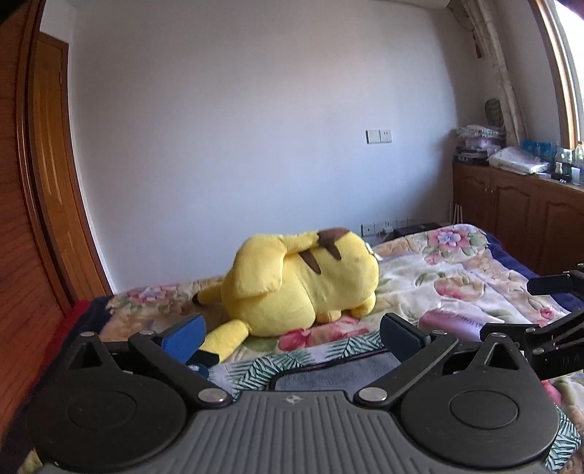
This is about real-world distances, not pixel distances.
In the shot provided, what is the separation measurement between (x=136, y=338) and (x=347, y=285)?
1.902ft

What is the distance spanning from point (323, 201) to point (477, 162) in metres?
1.08

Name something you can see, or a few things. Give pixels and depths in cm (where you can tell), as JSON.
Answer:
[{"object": "purple bottle", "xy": [456, 322], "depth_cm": 45.2}, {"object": "wooden wardrobe", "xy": [29, 218]}]

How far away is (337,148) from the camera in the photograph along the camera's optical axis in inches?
60.70

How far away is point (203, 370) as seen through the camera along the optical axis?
16.87 inches

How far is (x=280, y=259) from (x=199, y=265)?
4.050 ft

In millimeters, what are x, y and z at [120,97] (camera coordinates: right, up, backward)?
(-1086, 968, -1217)

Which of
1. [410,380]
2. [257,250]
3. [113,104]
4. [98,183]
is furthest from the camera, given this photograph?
[98,183]

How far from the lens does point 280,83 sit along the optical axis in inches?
53.53

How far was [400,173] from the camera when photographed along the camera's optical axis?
1.64 metres

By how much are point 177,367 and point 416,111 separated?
1925 millimetres

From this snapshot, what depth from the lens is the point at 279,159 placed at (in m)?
1.52

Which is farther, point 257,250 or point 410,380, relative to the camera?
point 257,250

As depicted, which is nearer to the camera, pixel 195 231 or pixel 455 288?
pixel 455 288

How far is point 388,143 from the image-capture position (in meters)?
1.56

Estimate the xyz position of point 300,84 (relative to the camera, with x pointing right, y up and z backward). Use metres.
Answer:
(0.034, 0.992, -1.374)

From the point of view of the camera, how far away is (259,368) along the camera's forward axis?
0.51 metres

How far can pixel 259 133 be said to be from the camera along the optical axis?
1.45m
